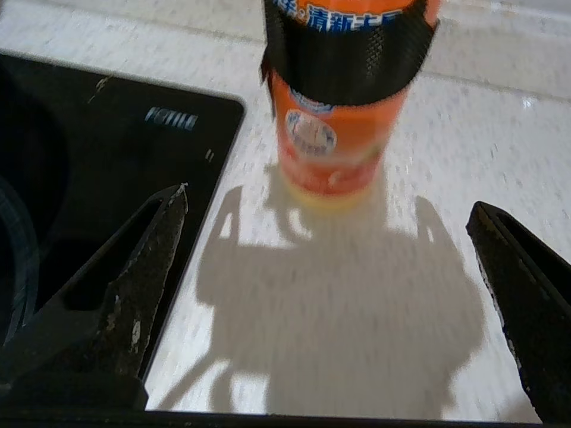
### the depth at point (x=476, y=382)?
I'd say 176 mm.

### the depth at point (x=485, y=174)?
I'd say 220 mm.

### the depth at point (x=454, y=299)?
I'd say 193 mm.

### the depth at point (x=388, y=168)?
I'd say 226 mm.

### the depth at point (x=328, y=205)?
I'd say 215 mm.

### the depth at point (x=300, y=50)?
I'd say 129 mm.

